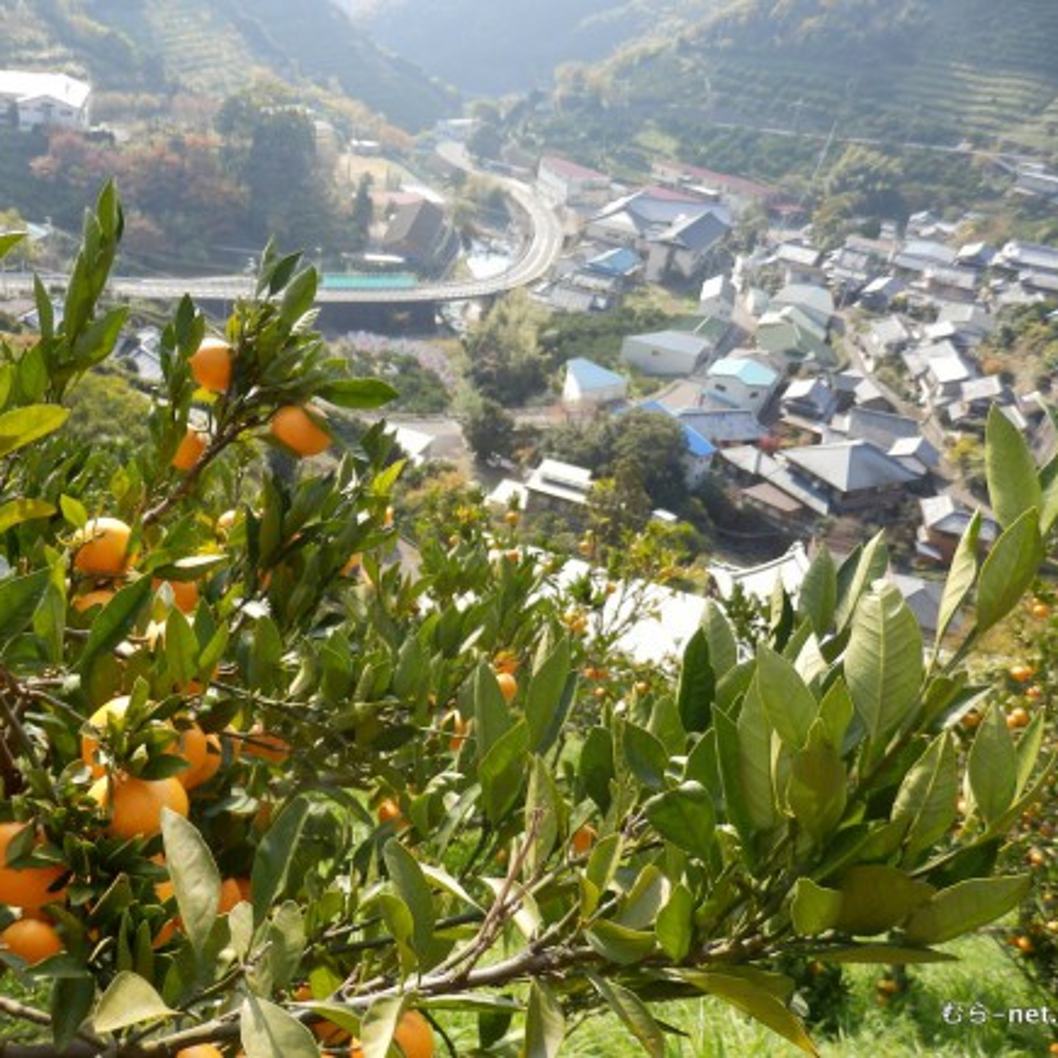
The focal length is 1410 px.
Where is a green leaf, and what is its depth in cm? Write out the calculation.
Location: (884, 665)
Edge pixels: (876, 757), (886, 582)
Size in pixels = √((886 - 876)² + (757 - 582)²) = 175 px
Physical size ≈ 9.8 cm
Distance = focal length × physical size / size in pixels = 1410 × 9.8 / 175 = 79.0 cm
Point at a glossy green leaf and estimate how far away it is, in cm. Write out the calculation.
Location: (190, 879)
Edge pixels: (169, 808), (207, 952)
Size in pixels = √((207 - 169)² + (952 - 808)²) = 149 px
Physical size ≈ 8.4 cm
Distance = focal length × physical size / size in pixels = 1410 × 8.4 / 149 = 79.5 cm
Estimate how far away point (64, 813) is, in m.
0.807
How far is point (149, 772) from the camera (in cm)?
80.7
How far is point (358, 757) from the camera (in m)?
0.840
